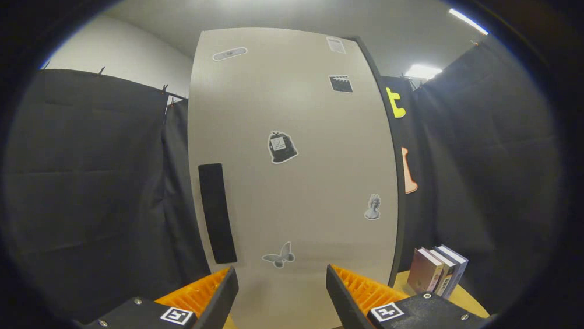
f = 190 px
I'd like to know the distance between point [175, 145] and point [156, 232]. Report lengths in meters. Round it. 0.67 m.
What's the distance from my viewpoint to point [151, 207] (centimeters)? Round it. 92 cm.
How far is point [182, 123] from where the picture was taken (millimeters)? 1108 mm.
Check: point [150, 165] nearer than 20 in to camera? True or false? False.
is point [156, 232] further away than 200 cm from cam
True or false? False.
